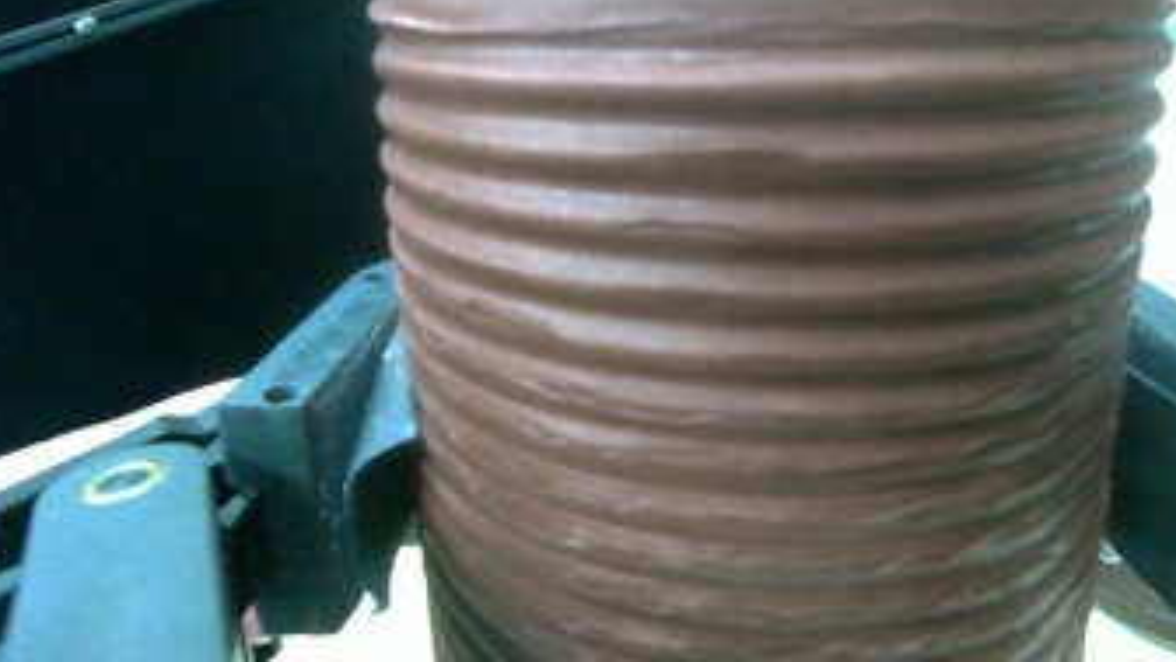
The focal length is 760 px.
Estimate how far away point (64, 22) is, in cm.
104.5
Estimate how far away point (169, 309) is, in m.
1.142
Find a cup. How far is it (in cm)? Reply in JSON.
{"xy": [761, 348], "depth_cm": 5.3}
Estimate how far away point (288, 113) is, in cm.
123.6
